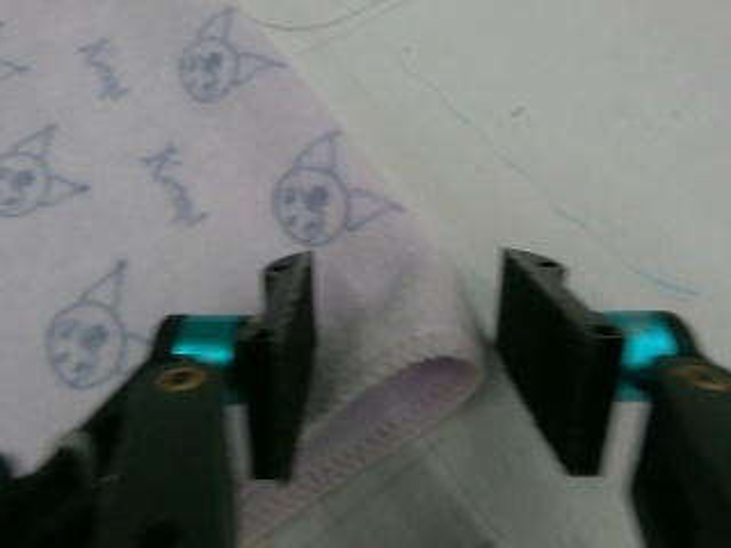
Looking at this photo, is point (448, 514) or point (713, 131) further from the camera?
point (713, 131)

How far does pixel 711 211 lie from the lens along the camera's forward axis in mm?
117

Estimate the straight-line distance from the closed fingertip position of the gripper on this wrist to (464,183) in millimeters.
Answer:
36

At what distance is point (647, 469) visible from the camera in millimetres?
66

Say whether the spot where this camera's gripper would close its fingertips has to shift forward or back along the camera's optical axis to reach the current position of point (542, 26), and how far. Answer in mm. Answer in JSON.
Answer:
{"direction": "forward", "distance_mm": 31}

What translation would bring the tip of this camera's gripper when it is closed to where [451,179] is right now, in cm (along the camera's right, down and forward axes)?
(1.5, -3.0, 1.3)

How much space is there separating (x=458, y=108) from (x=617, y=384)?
0.294 ft

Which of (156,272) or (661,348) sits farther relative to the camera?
(156,272)

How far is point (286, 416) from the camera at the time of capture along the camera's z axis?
7.1 cm

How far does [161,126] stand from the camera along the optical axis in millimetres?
120

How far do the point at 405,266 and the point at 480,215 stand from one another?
0.119 feet

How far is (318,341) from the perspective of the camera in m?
0.091

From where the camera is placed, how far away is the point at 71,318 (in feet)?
0.317

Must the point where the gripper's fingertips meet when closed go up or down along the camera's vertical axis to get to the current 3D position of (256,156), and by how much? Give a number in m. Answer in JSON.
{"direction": "up", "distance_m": 0.033}

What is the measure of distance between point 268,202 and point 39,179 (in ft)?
0.191

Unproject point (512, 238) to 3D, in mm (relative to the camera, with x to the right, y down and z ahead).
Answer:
(34, -8, 117)

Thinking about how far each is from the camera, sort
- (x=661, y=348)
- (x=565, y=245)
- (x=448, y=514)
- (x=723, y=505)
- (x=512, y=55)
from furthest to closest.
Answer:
1. (x=512, y=55)
2. (x=565, y=245)
3. (x=448, y=514)
4. (x=661, y=348)
5. (x=723, y=505)

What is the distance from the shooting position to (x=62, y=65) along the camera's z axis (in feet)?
0.446

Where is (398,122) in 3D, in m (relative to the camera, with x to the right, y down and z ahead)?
(0.009, -0.041, 0.133)

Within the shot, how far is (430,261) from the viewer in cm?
9.3

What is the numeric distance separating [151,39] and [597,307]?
0.133 m

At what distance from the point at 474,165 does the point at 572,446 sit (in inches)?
3.00

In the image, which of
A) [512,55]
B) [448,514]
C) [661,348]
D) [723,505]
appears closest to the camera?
[723,505]

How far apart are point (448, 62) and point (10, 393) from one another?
0.432 ft

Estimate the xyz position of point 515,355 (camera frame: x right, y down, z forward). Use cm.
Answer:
(2.6, 1.4, 8.6)

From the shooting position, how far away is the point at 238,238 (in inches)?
3.96

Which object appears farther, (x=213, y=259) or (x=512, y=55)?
(x=512, y=55)
